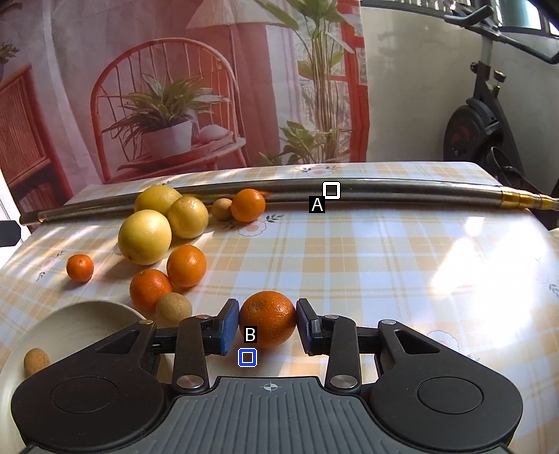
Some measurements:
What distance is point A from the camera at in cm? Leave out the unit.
28.4
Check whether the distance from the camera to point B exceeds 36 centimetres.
No.
